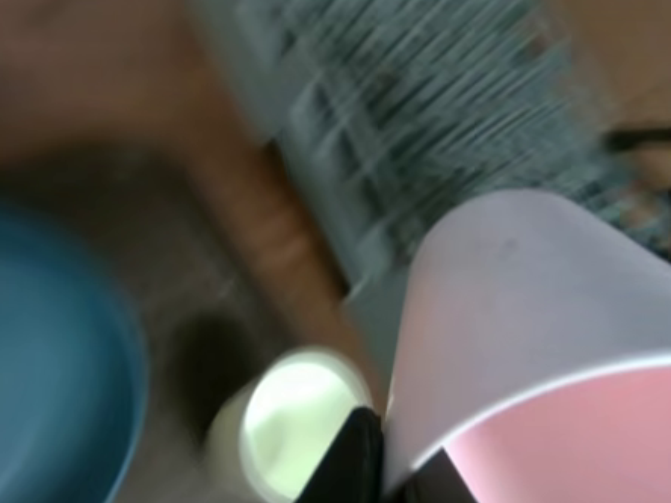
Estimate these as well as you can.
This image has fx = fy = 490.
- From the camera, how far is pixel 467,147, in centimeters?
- Approx. 58.2 centimetres.
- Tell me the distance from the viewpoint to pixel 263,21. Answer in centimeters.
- Approx. 39.2 centimetres.
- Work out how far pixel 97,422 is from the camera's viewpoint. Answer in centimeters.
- Approx. 26.4 centimetres.
